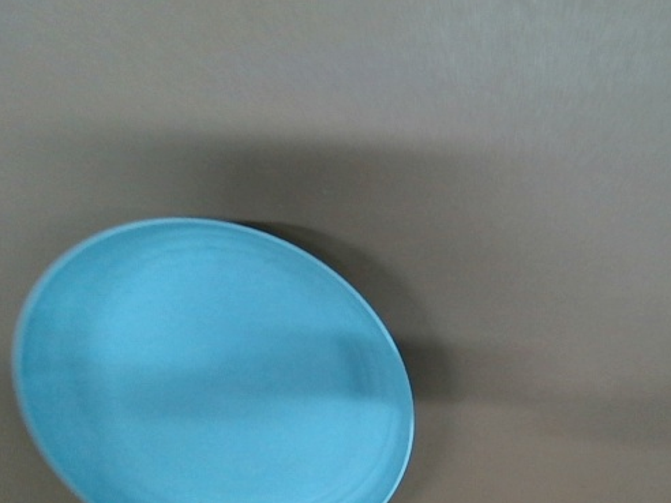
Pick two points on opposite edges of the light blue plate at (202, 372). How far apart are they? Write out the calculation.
Actual span ≈ 20.1 cm
Edges: (15, 338), (410, 439)
Span in the image = sqrt((410 - 15)^2 + (439 - 338)^2) = 408 px
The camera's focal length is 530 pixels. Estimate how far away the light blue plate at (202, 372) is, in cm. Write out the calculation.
Depth = focal length * actual span / span in the image = 530 * 20.1 / 408 = 26.1 cm
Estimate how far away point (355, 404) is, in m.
0.28
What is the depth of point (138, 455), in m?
0.31
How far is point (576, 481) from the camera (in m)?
0.30
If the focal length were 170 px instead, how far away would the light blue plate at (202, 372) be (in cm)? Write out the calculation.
Depth = focal length * actual span / span in the image = 170 * 20.1 / 408 = 8.4 cm
